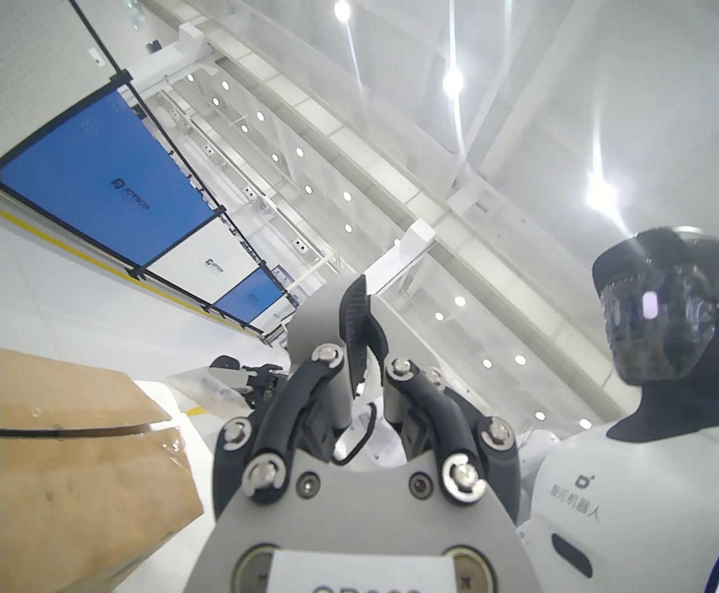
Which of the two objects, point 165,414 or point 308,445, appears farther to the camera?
point 165,414

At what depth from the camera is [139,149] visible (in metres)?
1.913

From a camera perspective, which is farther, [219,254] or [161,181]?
[219,254]

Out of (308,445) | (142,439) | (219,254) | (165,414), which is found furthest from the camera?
(219,254)

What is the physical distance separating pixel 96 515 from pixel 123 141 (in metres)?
2.561

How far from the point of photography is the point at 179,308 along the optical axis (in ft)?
10.175

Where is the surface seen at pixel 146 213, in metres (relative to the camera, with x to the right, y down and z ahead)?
(-1.981, -0.743, 2.308)

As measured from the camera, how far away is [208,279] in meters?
3.521

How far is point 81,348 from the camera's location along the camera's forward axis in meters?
1.362

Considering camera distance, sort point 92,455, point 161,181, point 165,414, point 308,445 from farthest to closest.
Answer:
point 161,181, point 165,414, point 92,455, point 308,445

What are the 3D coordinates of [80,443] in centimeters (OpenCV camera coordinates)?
(-27.4, 14.0, 23.3)

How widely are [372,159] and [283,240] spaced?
126.83 inches

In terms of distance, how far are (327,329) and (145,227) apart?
123.24 inches

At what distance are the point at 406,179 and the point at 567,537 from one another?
15.935 ft

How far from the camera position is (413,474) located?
60 millimetres

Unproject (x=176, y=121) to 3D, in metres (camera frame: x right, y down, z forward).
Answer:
(-4.735, -4.343, 6.299)

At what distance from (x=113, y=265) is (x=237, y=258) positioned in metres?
1.431

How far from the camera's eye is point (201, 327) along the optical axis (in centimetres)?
332.7

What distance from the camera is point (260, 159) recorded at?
708.5cm

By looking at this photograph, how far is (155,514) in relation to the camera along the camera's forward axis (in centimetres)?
26.4

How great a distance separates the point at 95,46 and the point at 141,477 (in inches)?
93.10

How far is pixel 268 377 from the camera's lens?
306 millimetres

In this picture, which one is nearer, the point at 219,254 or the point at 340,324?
the point at 340,324
